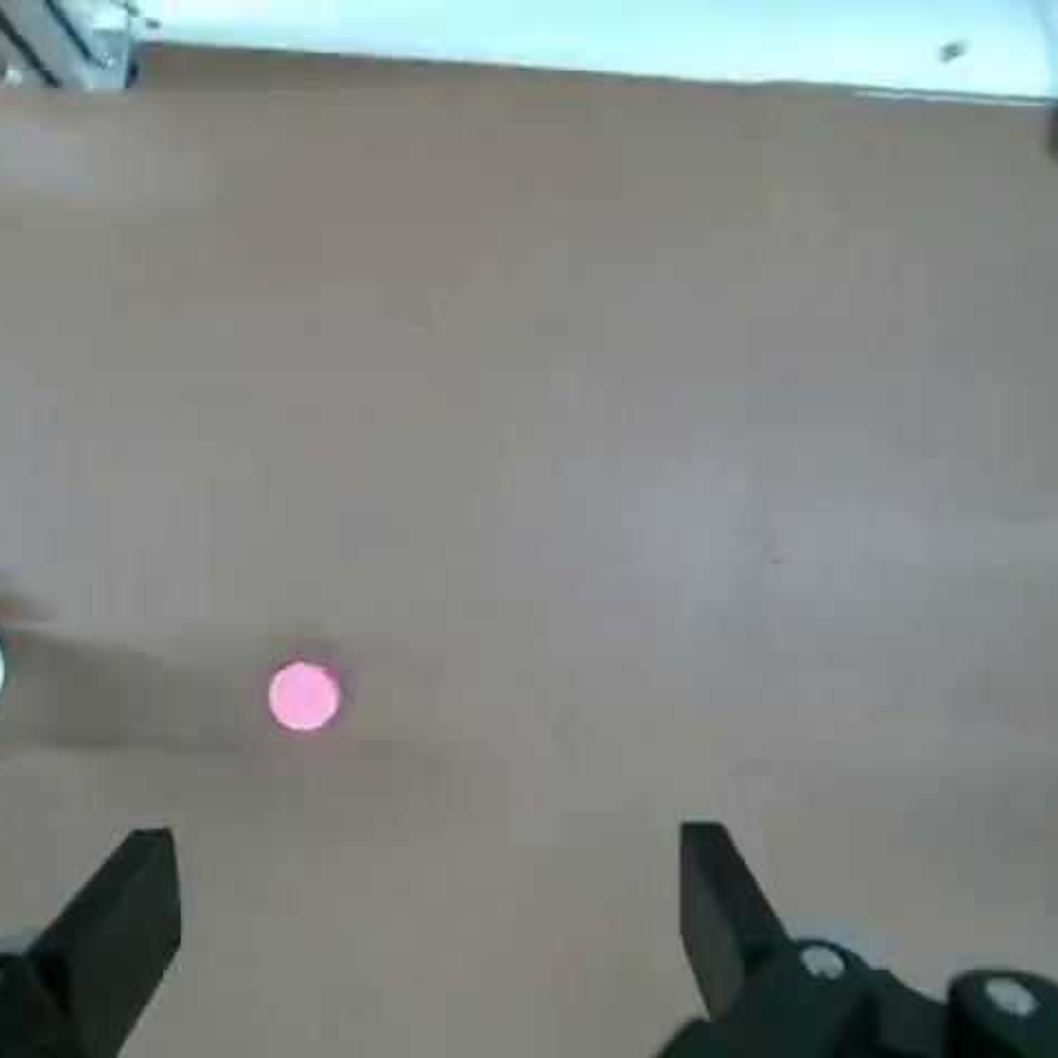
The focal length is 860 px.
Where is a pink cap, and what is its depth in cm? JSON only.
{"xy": [307, 695], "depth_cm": 50.3}
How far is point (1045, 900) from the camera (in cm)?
50.6
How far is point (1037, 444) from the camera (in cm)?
52.2
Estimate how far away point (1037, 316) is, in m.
0.527
